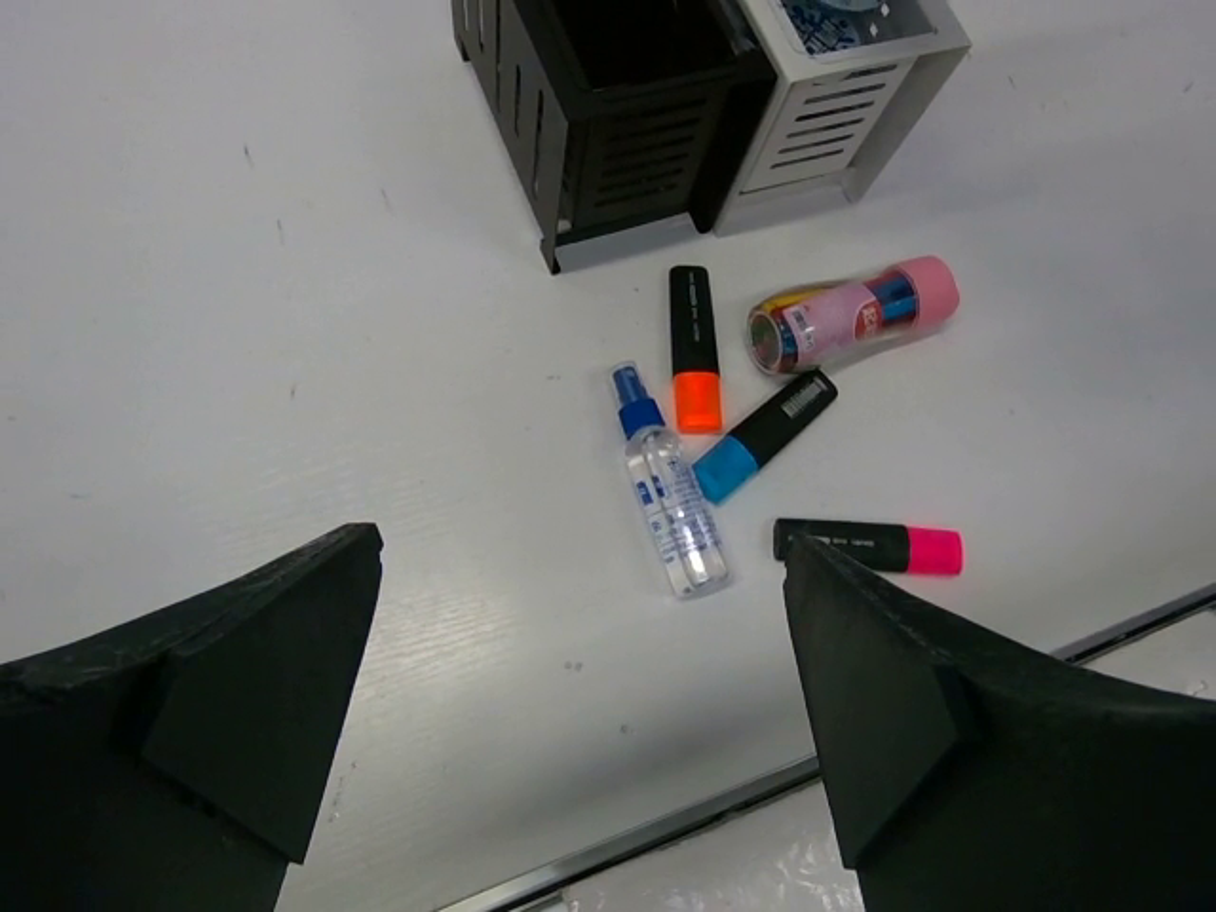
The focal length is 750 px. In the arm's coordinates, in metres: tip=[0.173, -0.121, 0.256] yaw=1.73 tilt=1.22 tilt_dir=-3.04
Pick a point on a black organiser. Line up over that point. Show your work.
Black organiser: pixel (627, 103)
Where the gripper would land: (526, 650)
Offset right in the image: about 0.030 m
Offset up in the image: about 0.228 m
Image right, in the arm's axes = (cos(yaw), sin(yaw)) = (cos(1.73), sin(1.73)) = (-0.159, 0.987)
Image up, in the arm's axes = (-sin(yaw), cos(yaw)) = (-0.987, -0.159)
Move = offset right * image right + offset up * image up = 0.030 * (-0.159, 0.987) + 0.228 * (-0.987, -0.159) = (-0.230, -0.007) m
New position = tip + move = (0.173, -0.121) + (-0.230, -0.007) = (-0.057, -0.128) m
Distance to move = sqrt((-0.230)^2 + (-0.007)^2) = 0.230 m
Lined up before the move (within 0.02 m)? 0.230 >= 0.02, so no
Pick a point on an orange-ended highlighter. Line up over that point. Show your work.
Orange-ended highlighter: pixel (694, 341)
Where the gripper would land: (526, 650)
Offset right in the image: about 0.088 m
Offset up in the image: about 0.173 m
Image right, in the arm's axes = (cos(yaw), sin(yaw)) = (cos(1.73), sin(1.73)) = (-0.159, 0.987)
Image up, in the arm's axes = (-sin(yaw), cos(yaw)) = (-0.987, -0.159)
Move = offset right * image right + offset up * image up = 0.088 * (-0.159, 0.987) + 0.173 * (-0.987, -0.159) = (-0.185, 0.059) m
New position = tip + move = (0.173, -0.121) + (-0.185, 0.059) = (-0.012, -0.062) m
Distance to move = sqrt((-0.185)^2 + 0.059^2) = 0.194 m
Lined up before the move (within 0.02 m)? 0.194 >= 0.02, so no
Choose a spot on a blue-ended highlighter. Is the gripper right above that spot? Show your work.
Blue-ended highlighter: pixel (766, 432)
Where the gripper would land: (526, 650)
Offset right in the image: about 0.128 m
Offset up in the image: about 0.120 m
Image right, in the arm's axes = (cos(yaw), sin(yaw)) = (cos(1.73), sin(1.73)) = (-0.159, 0.987)
Image up, in the arm's axes = (-sin(yaw), cos(yaw)) = (-0.987, -0.159)
Move = offset right * image right + offset up * image up = 0.128 * (-0.159, 0.987) + 0.120 * (-0.987, -0.159) = (-0.139, 0.107) m
New position = tip + move = (0.173, -0.121) + (-0.139, 0.107) = (0.034, -0.014) m
Distance to move = sqrt((-0.139)^2 + 0.107^2) = 0.175 m
Lined up (within 0.02 m)? 0.175 >= 0.02, so no
